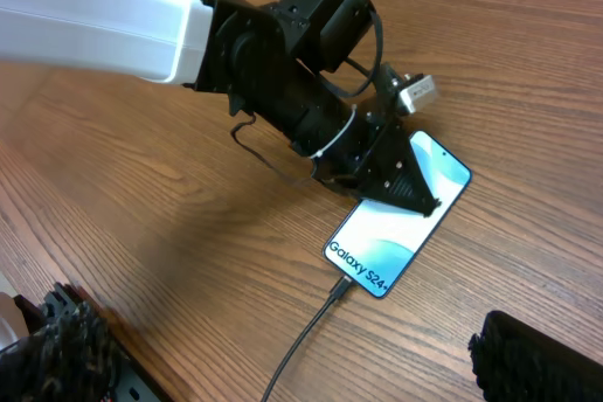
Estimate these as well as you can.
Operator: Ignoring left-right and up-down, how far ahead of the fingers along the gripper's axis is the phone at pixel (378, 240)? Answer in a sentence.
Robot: The forward offset of the phone at pixel (378, 240) from the gripper's fingertips along the gripper's axis is 9.9 in.
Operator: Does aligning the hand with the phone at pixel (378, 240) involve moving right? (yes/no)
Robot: Yes.
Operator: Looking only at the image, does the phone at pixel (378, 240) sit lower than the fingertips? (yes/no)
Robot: No.
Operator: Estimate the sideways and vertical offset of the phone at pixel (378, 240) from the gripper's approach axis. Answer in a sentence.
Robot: Aligning the claw with the phone at pixel (378, 240) in the gripper's frame takes 3.1 in right and 5.2 in down.
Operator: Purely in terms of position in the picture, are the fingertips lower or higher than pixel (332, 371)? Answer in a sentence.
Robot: The fingertips are higher in the picture.
